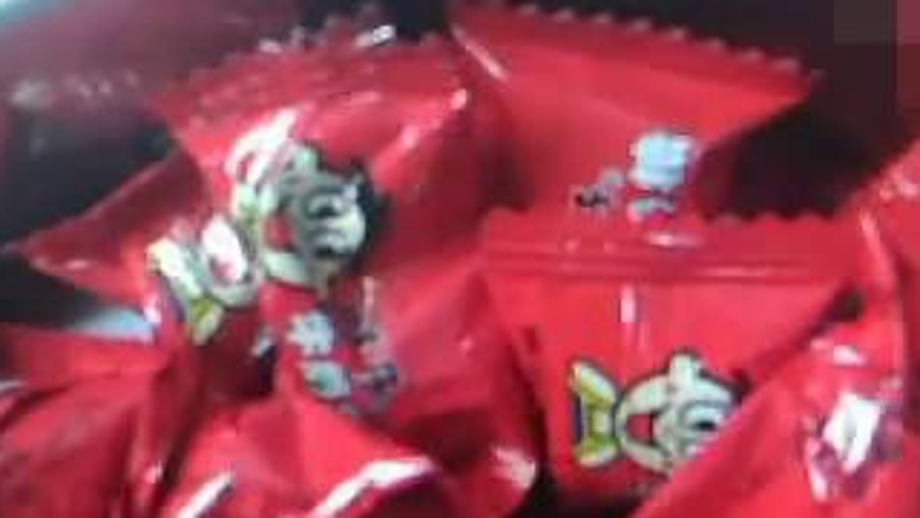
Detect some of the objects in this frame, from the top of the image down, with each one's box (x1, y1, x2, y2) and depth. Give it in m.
1. red wrapped candy: [454, 0, 811, 222]; 0.119 m
2. red wrapped candy: [155, 26, 486, 334]; 0.119 m
3. red wrapped candy: [6, 150, 262, 371]; 0.128 m
4. red wrapped candy: [480, 210, 857, 506]; 0.117 m

